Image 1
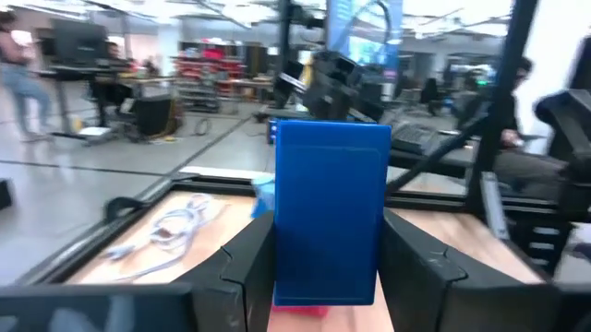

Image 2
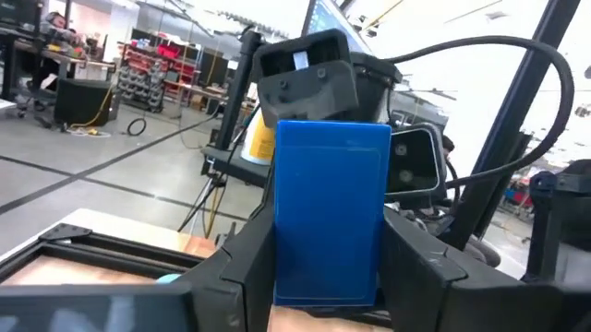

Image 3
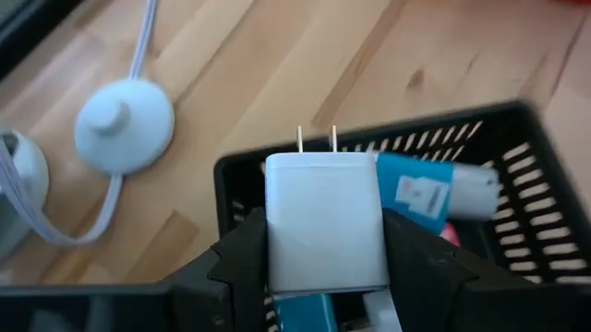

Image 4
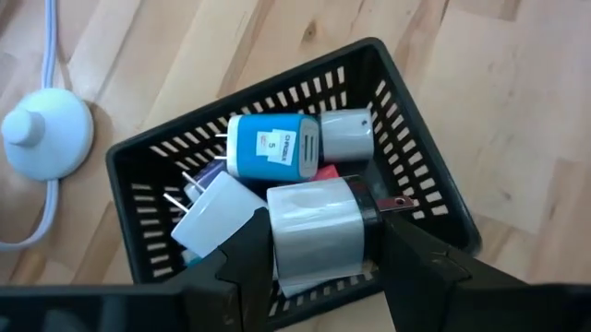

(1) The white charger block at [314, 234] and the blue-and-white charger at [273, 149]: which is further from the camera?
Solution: blue-and-white charger
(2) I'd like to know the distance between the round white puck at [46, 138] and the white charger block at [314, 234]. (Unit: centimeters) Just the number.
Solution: 21.8
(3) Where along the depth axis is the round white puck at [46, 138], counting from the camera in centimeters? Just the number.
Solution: 20.5
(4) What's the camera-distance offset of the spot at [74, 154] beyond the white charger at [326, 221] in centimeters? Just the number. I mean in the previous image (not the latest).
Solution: 11.4
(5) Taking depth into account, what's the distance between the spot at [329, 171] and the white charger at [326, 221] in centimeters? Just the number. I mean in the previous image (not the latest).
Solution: 1.6
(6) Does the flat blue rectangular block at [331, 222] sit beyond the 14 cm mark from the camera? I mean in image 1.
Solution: no
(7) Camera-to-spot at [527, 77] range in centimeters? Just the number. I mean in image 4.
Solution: 18.4
